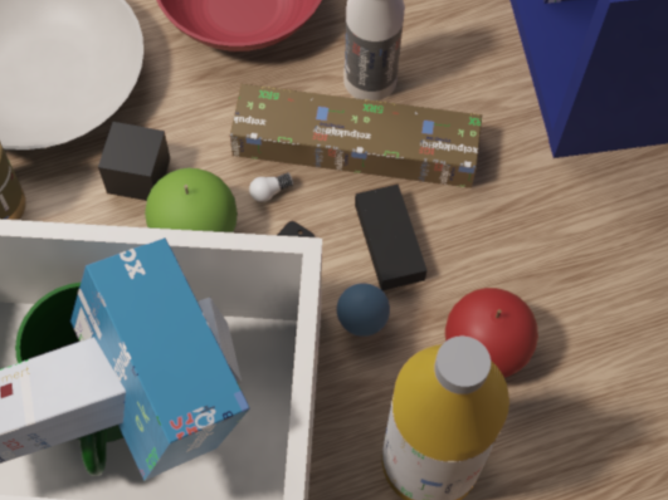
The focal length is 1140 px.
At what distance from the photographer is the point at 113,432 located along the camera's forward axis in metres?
0.81

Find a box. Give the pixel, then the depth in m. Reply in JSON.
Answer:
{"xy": [356, 135], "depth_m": 0.903}

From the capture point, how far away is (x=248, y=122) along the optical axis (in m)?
0.91

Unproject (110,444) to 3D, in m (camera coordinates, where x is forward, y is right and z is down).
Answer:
(0.819, -0.162, 0.141)

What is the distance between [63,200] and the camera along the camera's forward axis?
91.1 centimetres

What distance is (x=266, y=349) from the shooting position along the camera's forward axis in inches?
33.60

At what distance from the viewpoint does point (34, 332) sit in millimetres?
787

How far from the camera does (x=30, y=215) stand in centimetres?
90.5

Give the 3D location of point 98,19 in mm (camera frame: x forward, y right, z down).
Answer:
(974, -202, -199)

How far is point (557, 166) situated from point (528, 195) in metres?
0.04

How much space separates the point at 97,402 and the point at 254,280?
0.532ft

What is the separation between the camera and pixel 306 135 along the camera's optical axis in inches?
35.54

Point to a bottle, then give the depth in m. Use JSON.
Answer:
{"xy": [374, 32], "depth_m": 0.873}

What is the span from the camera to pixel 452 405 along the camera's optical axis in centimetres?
65.8

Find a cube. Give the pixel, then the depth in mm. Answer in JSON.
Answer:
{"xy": [133, 160], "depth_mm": 880}

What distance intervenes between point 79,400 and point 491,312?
0.29 metres
